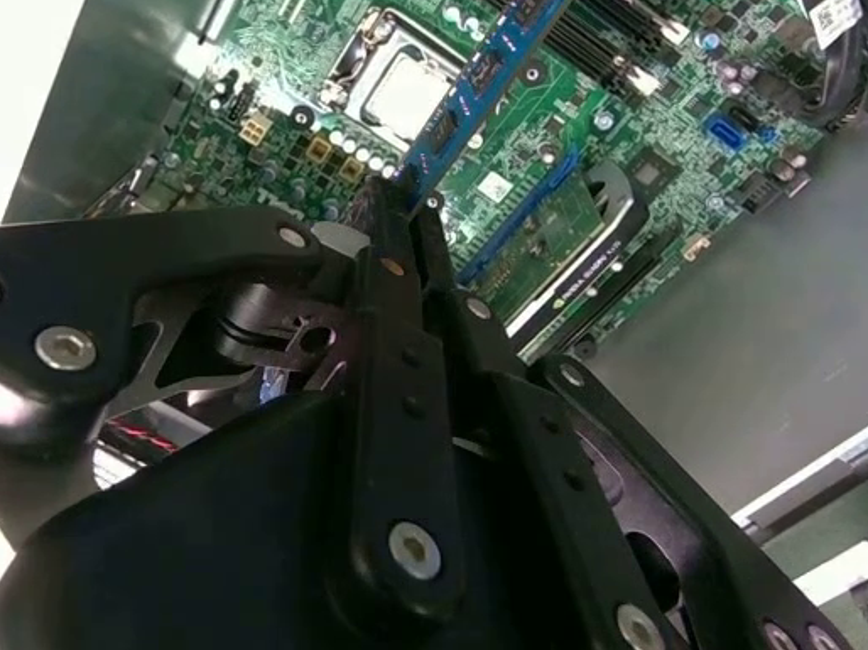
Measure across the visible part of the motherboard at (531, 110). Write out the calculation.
Real size: about 25.2 cm
Opposite edges: (238, 1), (771, 200)
Size in the image = sqrt((771 - 238)^2 + (200 - 1)^2) = 569 px
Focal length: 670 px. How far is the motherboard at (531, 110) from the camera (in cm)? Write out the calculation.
Distance from the camera = focal length * real size / size in the image = 670 * 25.2 / 569 = 29.7 cm
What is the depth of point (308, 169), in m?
0.328
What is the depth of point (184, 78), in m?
0.319
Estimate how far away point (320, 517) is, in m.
0.073
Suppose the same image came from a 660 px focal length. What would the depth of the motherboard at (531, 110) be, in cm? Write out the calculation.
Distance from the camera = focal length * real size / size in the image = 660 * 25.2 / 569 = 29.2 cm
